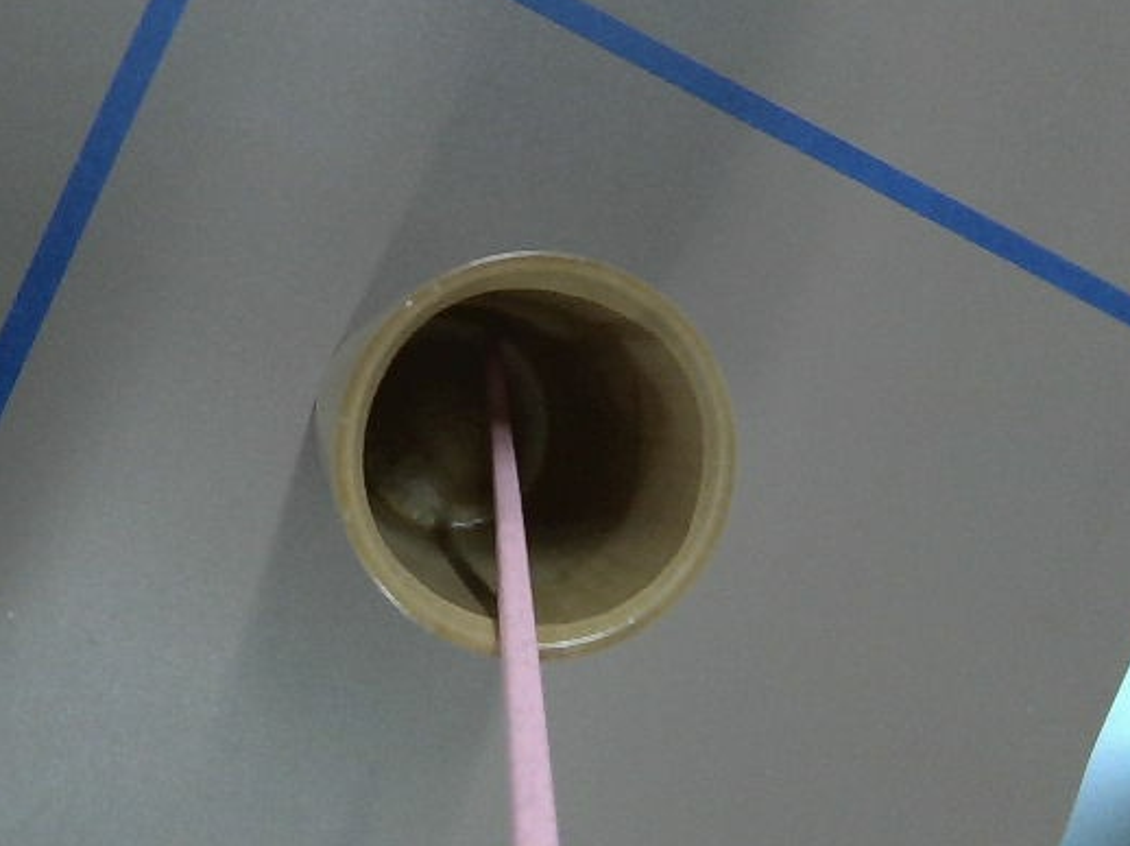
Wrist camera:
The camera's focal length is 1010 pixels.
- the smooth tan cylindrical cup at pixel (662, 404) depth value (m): 0.227
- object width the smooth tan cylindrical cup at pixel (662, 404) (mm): 81
